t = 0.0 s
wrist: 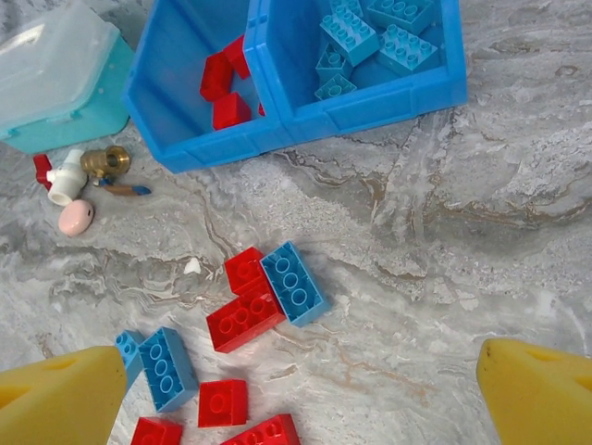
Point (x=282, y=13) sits 33.1 cm from the camera.
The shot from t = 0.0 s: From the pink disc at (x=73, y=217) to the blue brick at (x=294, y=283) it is 33.8 cm.
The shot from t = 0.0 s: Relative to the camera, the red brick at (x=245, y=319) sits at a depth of 30.3 cm.
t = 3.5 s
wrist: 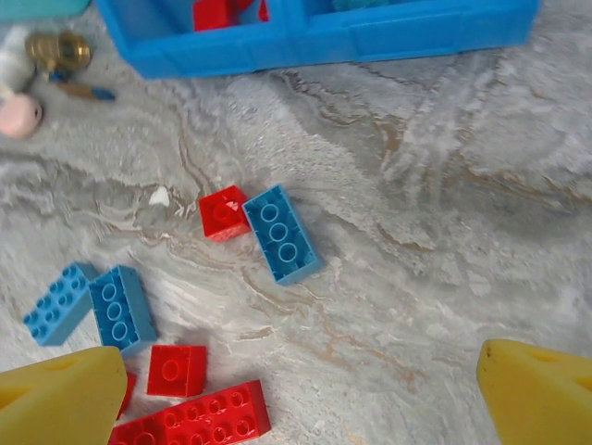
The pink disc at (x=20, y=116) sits 38.0 cm from the camera.
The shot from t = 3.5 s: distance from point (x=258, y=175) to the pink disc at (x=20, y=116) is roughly 28.7 cm
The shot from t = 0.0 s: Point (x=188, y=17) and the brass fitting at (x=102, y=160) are 21.5 cm apart.
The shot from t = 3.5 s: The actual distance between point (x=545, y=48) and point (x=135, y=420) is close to 38.1 cm.
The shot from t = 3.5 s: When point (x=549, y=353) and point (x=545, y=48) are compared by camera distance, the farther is point (x=545, y=48).
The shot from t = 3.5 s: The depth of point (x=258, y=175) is 29.1 cm.
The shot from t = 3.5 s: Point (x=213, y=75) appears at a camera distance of 30.9 cm.
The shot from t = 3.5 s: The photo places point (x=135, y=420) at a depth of 24.0 cm.
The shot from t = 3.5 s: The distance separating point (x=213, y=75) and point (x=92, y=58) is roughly 19.2 cm.
